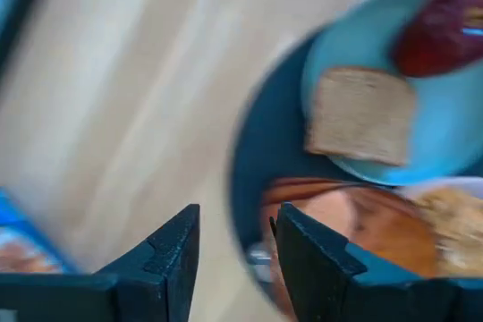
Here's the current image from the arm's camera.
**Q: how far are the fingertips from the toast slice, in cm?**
Around 22.8cm

